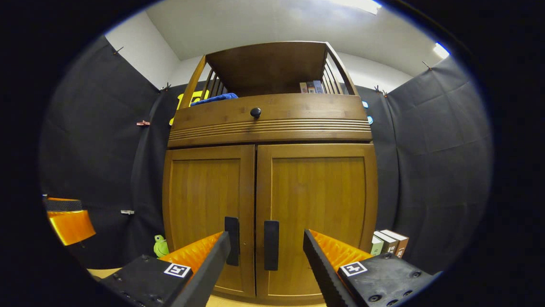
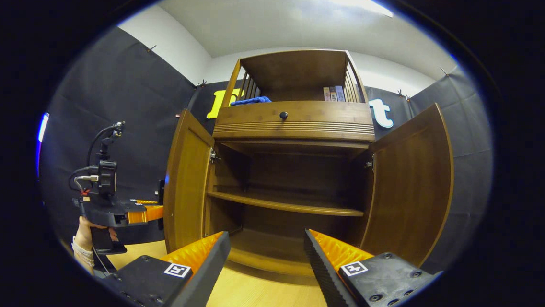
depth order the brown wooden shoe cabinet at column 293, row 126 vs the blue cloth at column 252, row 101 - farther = the blue cloth
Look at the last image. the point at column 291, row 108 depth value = 49.3 centimeters
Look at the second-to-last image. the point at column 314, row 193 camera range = 30.8 centimeters
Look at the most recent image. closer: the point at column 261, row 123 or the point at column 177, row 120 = the point at column 261, row 123
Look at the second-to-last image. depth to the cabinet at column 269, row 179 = 32.7 centimeters
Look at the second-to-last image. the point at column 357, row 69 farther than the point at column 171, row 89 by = 42.1 centimeters
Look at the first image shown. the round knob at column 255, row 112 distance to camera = 35.5 centimeters
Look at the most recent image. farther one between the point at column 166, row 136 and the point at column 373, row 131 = the point at column 166, row 136
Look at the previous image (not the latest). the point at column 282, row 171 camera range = 32.9 centimeters
